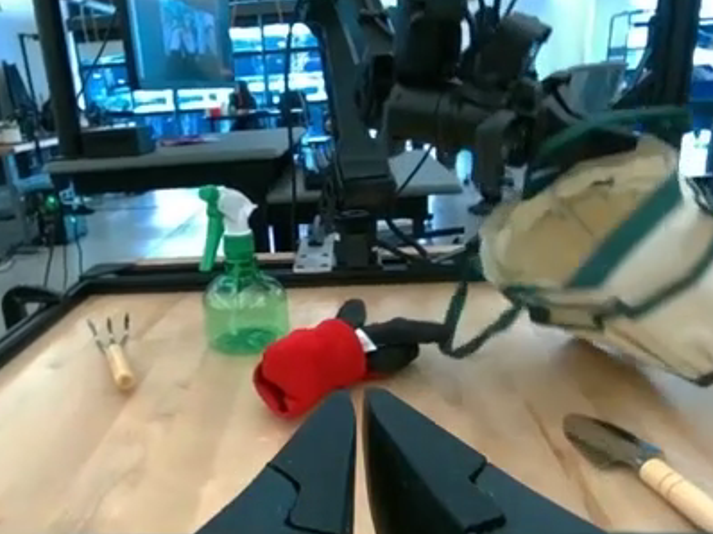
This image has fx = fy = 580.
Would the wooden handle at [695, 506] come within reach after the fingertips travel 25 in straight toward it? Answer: yes
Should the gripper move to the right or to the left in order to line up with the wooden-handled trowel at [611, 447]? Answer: right
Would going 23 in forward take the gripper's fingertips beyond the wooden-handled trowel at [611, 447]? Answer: yes
